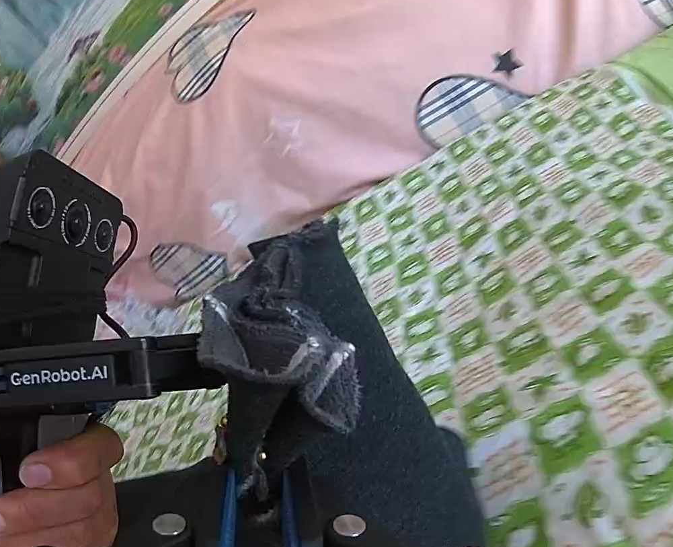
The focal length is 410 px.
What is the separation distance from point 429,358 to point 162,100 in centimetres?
59.2

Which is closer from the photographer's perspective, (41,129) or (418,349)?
(418,349)

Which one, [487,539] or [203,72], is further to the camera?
[203,72]

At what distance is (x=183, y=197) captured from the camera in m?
0.661

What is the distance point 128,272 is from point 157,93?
387mm

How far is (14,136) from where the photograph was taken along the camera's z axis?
88.8 cm

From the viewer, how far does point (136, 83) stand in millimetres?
685

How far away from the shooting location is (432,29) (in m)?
0.526

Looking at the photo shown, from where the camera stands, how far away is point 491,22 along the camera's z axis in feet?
1.660

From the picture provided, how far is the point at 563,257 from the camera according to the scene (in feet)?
1.064

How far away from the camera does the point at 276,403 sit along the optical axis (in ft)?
0.306

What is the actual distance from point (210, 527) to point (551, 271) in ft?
1.098

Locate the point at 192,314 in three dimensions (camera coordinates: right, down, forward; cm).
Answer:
(-26.0, 7.2, 71.5)

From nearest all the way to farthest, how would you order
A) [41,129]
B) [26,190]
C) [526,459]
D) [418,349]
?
[26,190], [526,459], [418,349], [41,129]

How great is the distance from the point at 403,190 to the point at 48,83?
3.083 ft

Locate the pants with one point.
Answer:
(278, 333)

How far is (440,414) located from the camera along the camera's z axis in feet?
0.919

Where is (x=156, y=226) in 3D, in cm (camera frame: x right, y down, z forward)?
(-32.1, -9.3, 70.1)
